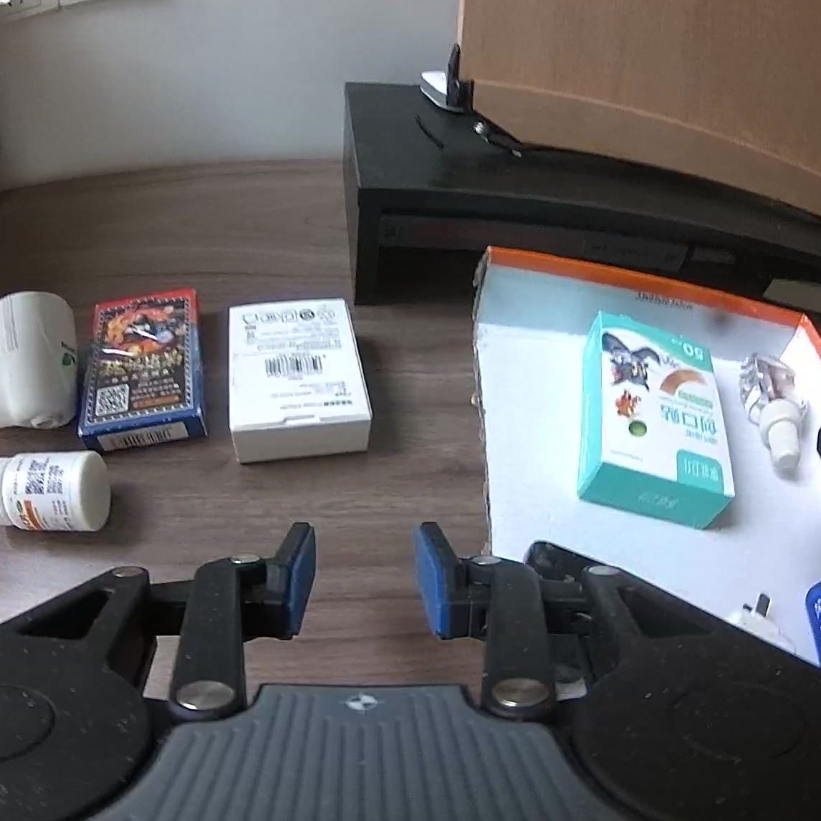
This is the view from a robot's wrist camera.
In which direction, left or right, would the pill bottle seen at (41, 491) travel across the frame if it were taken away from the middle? left
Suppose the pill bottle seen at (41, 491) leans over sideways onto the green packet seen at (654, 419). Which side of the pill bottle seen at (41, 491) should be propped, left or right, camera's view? right
